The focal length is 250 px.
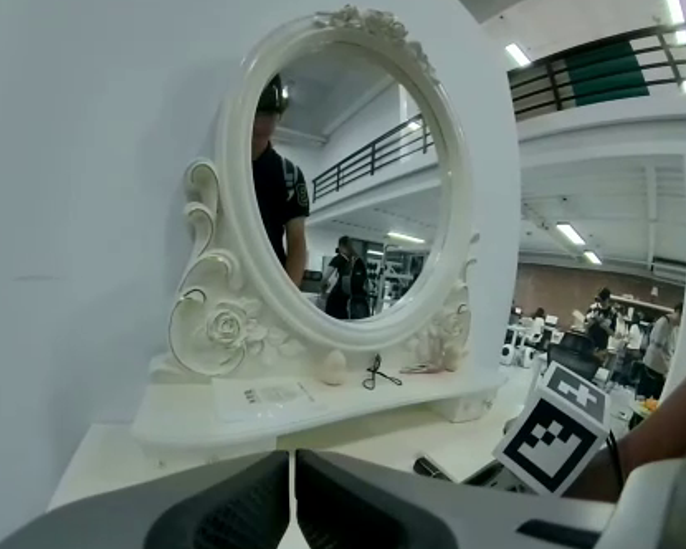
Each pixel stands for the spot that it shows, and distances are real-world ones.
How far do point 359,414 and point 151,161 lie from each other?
1.629ft

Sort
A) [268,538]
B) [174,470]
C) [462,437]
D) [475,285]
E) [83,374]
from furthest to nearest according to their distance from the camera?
[475,285]
[462,437]
[83,374]
[174,470]
[268,538]

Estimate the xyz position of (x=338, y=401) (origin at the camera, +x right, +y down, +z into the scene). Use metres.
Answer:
(-0.002, 0.187, 0.342)

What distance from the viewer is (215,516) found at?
0.138 feet

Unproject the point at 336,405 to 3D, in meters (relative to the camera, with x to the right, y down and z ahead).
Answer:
(-0.004, 0.186, 0.326)

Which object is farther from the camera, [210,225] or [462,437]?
[462,437]

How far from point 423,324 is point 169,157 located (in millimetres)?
576

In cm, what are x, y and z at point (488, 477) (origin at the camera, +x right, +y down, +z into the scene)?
(17.0, 20.4, 20.4)

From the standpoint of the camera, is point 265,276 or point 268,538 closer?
point 268,538

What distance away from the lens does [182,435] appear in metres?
0.196

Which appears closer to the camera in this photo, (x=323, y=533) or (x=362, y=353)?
(x=323, y=533)

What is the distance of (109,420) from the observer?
25.5 centimetres

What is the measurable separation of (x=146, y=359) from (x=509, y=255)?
3.374 ft

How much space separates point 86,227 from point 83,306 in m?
0.124

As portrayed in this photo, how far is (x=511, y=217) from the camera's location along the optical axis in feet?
2.654

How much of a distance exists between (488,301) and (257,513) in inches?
32.44

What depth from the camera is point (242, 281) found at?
34.9 cm

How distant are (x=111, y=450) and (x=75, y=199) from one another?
1.286 feet

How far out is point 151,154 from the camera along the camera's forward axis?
0.306m

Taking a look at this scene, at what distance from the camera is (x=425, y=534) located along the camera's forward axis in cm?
4.1

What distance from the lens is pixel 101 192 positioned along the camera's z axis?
0.883 ft

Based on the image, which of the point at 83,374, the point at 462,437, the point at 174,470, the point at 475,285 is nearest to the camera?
the point at 174,470

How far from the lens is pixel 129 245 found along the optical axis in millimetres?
297
